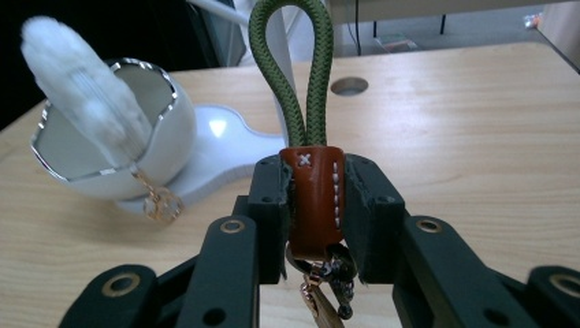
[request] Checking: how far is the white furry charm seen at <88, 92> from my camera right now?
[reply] ~7.6 in
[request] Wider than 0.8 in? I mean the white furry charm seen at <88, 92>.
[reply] yes
